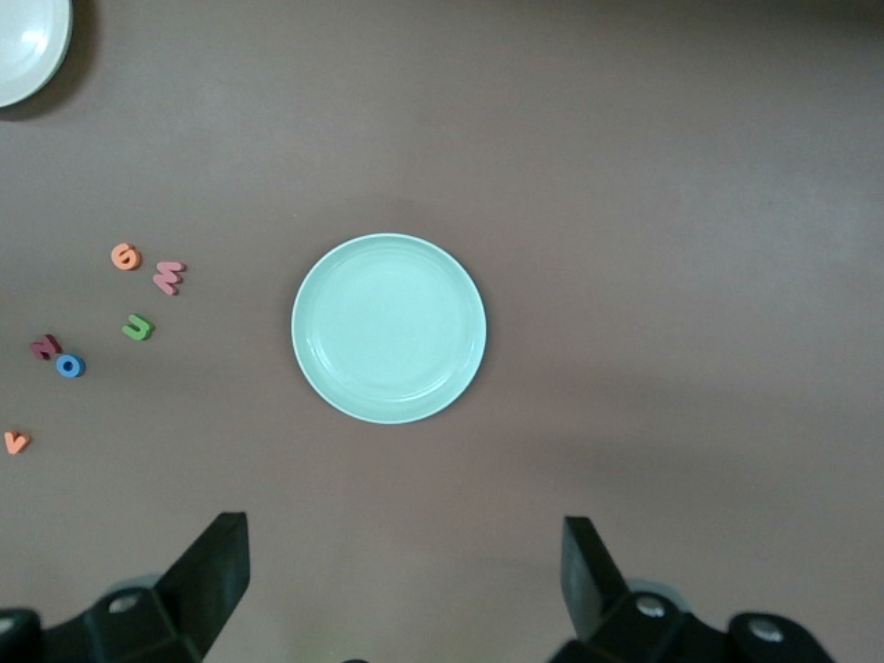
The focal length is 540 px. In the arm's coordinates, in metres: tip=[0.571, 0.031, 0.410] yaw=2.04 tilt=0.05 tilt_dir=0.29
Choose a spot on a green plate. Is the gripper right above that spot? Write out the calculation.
Green plate: pixel (388, 316)
Spot straight below the gripper: (434, 325)
Gap right in the picture ≈ -0.049 m
Gap up in the picture ≈ 0.010 m
Picture right, in the arm's axes = (cos(yaw), sin(yaw)) = (cos(2.04), sin(2.04)) = (-0.452, 0.892)
Picture up, in the arm's axes = (-sin(yaw), cos(yaw)) = (-0.892, -0.452)
Move = gap right × picture right + gap up × picture up = -0.049 × (-0.452, 0.892) + 0.010 × (-0.892, -0.452) = (0.013, -0.048) m
New position = tip + move = (0.571, 0.031) + (0.013, -0.048) = (0.584, -0.017) m
Length of the move = √(0.013² + (-0.048)²) = 0.050 m
Lined up (within 0.02 m)? 0.050 ≥ 0.02, so no
